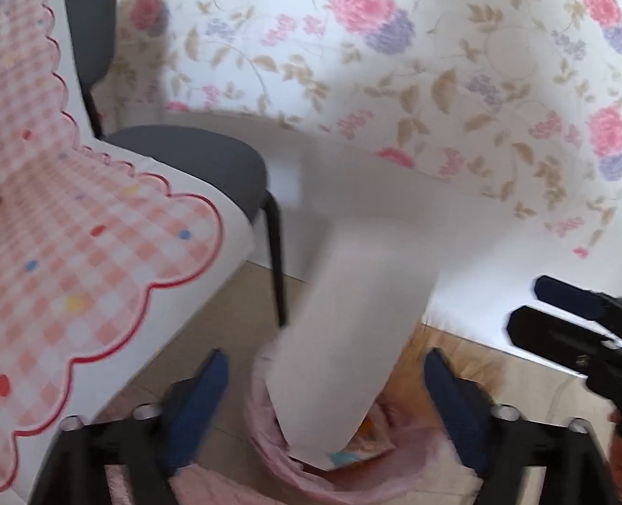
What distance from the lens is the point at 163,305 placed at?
175 mm

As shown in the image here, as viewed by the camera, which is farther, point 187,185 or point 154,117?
point 154,117

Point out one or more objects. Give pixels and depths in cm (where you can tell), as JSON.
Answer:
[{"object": "pink-lined bin", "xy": [275, 445], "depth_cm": 26.2}, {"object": "white foam block", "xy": [359, 333]}]

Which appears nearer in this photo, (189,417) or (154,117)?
(189,417)

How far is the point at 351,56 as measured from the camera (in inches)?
16.09

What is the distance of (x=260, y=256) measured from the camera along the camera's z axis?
0.80 meters

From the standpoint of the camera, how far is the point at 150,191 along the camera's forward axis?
0.24m

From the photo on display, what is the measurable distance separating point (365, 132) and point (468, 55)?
24.2cm

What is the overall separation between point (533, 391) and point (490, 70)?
2.858ft

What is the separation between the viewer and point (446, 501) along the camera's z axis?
0.41m

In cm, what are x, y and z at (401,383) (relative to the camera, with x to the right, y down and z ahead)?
(14.4, 20.7, 41.2)

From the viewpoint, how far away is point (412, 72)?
0.39 metres

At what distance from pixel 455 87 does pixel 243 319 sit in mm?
677

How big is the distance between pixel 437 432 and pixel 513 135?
495mm

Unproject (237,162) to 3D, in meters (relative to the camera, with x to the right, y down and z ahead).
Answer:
(-0.079, -0.097, 0.291)

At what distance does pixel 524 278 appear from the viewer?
21.72 inches

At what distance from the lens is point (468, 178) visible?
0.47 m

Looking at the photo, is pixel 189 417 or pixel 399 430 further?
pixel 399 430
